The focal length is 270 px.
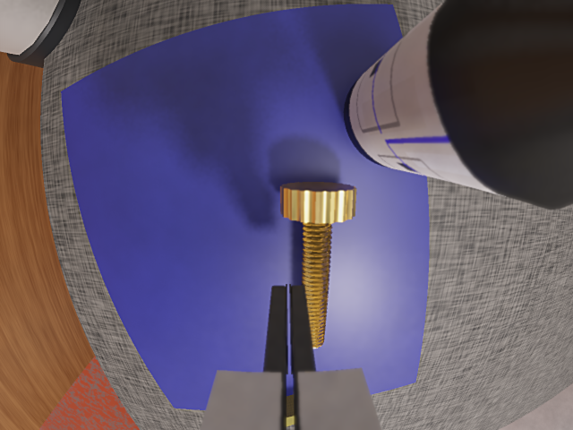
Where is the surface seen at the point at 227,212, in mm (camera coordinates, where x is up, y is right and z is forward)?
(1, -35, 155)

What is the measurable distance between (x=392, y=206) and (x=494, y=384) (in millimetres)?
292

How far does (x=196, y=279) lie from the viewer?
0.166 metres

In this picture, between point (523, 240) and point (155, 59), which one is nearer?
point (155, 59)

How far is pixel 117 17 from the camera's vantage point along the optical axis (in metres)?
0.122

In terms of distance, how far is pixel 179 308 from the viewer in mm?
172

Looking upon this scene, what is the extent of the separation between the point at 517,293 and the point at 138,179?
32.5 cm

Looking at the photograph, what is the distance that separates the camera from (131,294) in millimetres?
171

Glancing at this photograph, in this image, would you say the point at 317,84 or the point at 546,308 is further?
the point at 546,308

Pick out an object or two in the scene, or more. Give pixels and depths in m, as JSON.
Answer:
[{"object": "bolt", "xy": [317, 238], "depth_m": 0.131}, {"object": "bottle", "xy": [475, 99], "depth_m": 0.036}]

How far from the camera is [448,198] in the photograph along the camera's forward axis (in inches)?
6.01

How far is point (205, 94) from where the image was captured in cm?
13.8

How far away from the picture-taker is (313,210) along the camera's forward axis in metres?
0.116

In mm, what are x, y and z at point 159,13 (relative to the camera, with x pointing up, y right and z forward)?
(130, -82, 123)

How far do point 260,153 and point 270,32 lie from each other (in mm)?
74

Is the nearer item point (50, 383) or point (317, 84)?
point (317, 84)

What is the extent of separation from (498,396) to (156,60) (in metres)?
0.508

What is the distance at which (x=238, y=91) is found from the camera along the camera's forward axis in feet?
0.453
